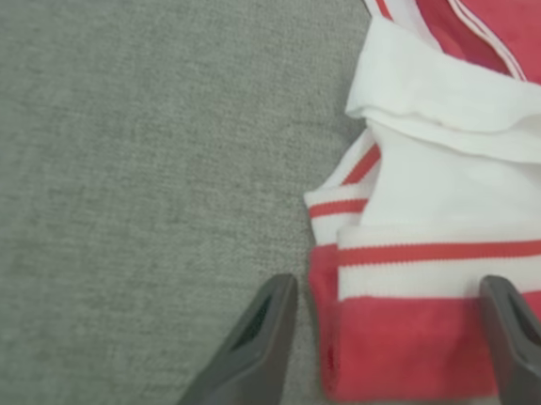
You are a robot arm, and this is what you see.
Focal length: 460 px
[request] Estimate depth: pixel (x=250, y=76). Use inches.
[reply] From the viewpoint of this photo, pixel (x=250, y=76) is 5.9 in away.
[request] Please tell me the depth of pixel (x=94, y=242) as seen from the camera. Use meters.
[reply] From the viewpoint of this photo, pixel (x=94, y=242) is 0.110 m away.
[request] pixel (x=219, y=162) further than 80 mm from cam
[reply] yes
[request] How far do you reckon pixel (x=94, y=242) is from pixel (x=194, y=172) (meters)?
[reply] As the crow flies, pixel (x=94, y=242) to pixel (x=194, y=172) is 0.030 m.
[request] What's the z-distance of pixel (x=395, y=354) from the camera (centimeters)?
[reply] Relative to the camera, pixel (x=395, y=354) sits at a depth of 9.5 cm.
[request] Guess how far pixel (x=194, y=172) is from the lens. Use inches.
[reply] Seen from the camera, pixel (x=194, y=172) lies at a depth of 4.9 in.
